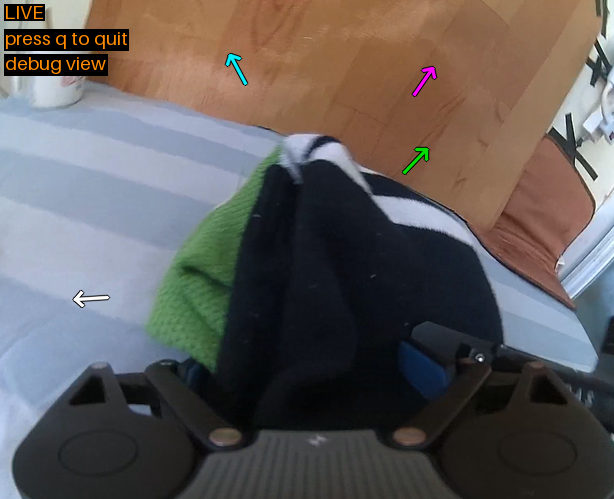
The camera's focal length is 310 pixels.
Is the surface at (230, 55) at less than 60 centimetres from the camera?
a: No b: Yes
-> b
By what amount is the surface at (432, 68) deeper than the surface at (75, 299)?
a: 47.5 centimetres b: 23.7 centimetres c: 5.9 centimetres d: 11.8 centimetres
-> b
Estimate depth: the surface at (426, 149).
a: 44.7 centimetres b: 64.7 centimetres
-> a
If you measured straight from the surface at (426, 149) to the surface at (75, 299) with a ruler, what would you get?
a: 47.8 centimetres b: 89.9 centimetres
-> a
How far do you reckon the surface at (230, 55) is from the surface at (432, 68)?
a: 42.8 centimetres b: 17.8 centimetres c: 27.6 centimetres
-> c
